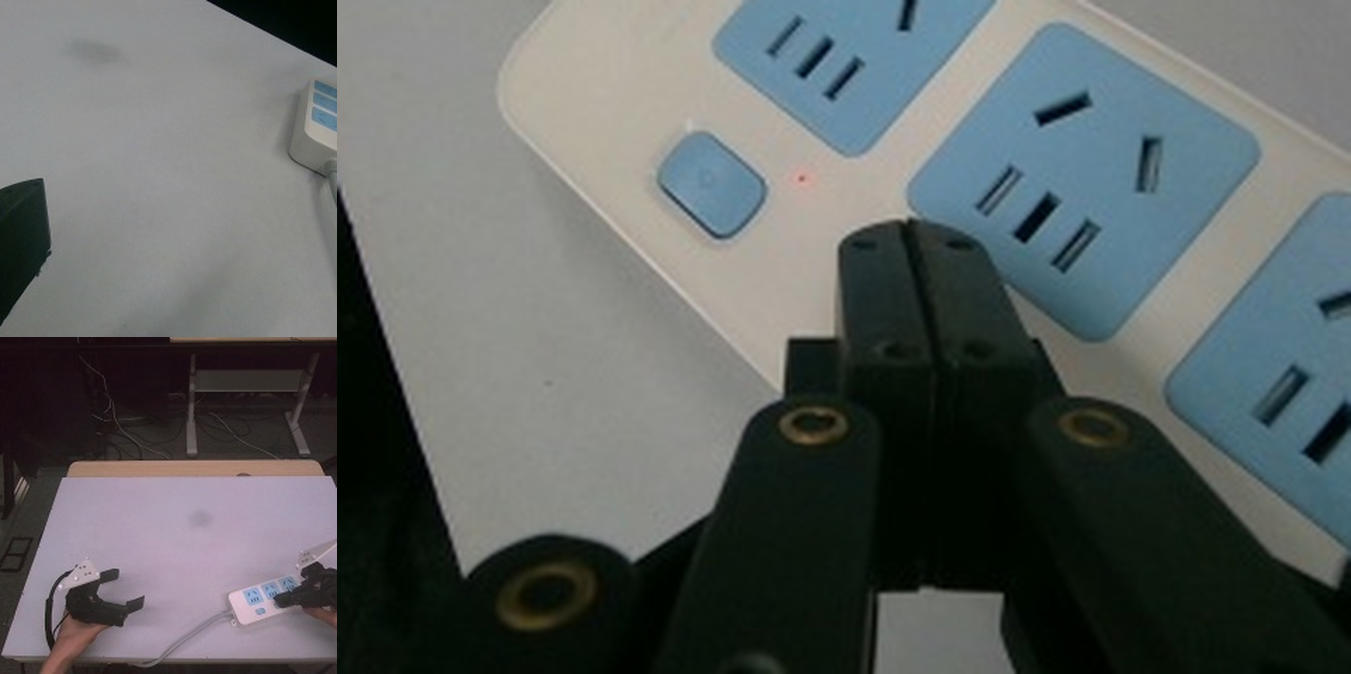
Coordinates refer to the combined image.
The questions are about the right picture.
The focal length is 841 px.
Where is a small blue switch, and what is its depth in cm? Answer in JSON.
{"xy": [708, 183], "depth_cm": 12.8}
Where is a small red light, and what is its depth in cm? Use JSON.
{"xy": [805, 175], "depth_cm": 12.3}
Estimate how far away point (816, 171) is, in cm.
12.3
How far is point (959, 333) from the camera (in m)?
0.08
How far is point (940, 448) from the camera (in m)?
0.07
